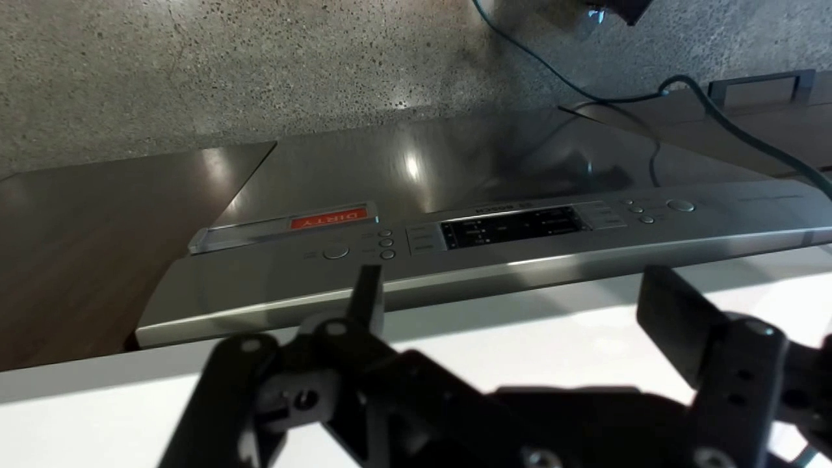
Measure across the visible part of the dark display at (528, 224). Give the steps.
Real size ≈ 11.6 cm
Opposite edges: (444, 236), (578, 218)
Size in the image = √((578 − 444)² + (236 − 218)²) = 135 px
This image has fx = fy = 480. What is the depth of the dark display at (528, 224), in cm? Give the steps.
Depth = focal length × real size / size in the image = 480 × 11.6 / 135 = 41.2 cm
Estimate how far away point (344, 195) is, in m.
0.584
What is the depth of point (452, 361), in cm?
32.7
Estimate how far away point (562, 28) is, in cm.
105.9
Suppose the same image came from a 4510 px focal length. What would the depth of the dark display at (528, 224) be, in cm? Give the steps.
Depth = focal length × real size / size in the image = 4510 × 11.6 / 135 = 387.5 cm
